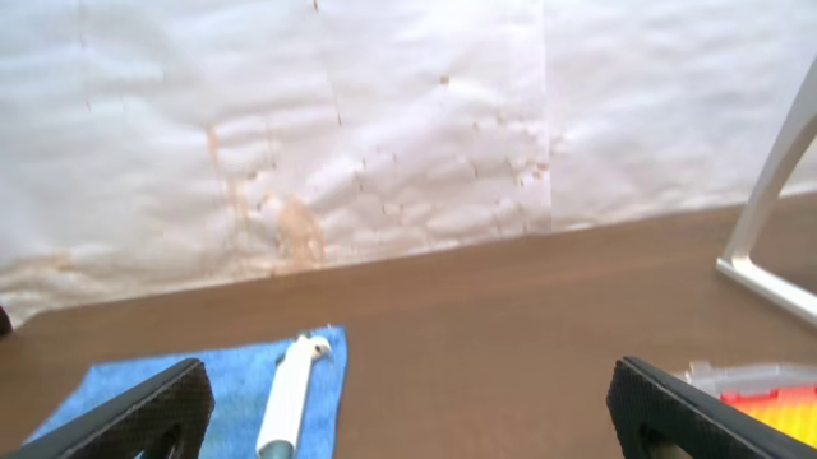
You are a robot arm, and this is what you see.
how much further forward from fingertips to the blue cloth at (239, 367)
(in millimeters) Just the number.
242

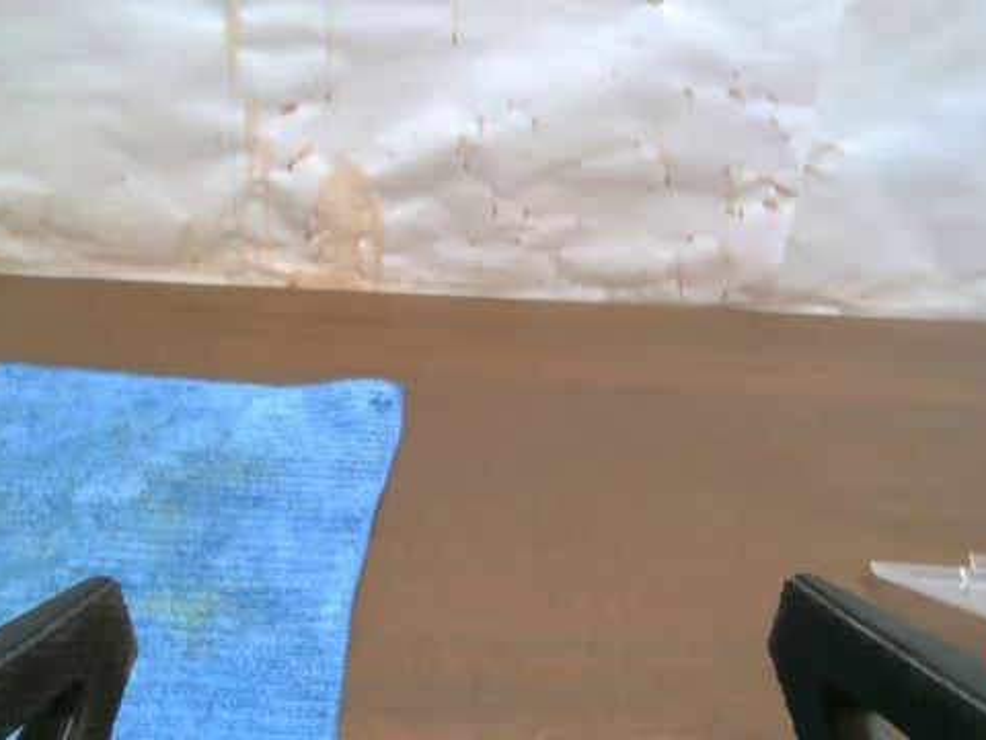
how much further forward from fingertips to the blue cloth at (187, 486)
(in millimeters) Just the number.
221

